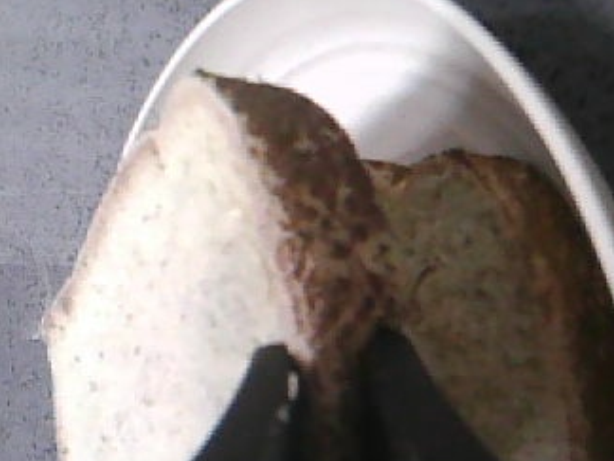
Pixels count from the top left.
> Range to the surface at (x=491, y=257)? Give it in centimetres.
15.0 cm
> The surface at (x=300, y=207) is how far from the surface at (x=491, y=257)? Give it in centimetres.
4.2 cm
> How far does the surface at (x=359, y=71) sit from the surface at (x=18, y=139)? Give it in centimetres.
27.0 cm
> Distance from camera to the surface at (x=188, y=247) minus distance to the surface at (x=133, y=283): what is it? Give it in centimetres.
-2.3 cm
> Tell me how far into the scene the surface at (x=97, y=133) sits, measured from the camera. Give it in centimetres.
35.1 cm
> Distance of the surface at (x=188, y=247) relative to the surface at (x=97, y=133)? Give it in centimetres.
20.8 cm
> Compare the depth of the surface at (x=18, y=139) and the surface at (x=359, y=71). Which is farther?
the surface at (x=18, y=139)
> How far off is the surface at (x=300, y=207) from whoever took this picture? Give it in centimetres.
12.1 cm
